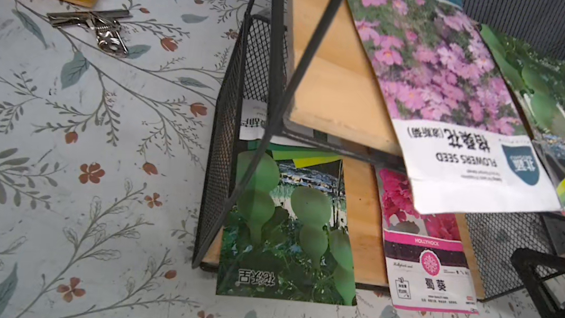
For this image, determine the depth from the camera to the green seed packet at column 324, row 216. It's about 0.285 metres away.
